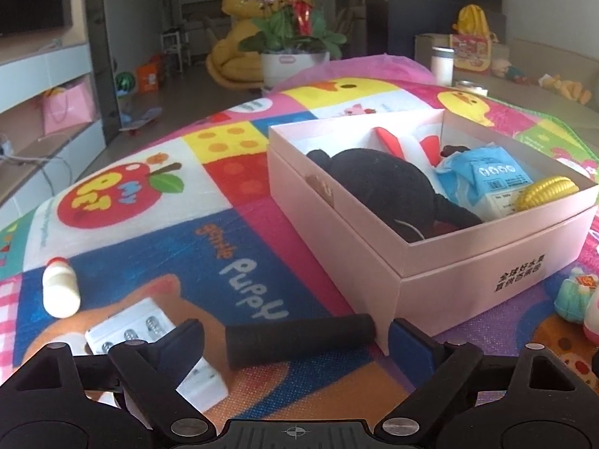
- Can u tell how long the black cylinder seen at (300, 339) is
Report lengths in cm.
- 7.5 centimetres.
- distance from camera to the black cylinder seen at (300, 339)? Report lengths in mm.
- 169 millimetres.
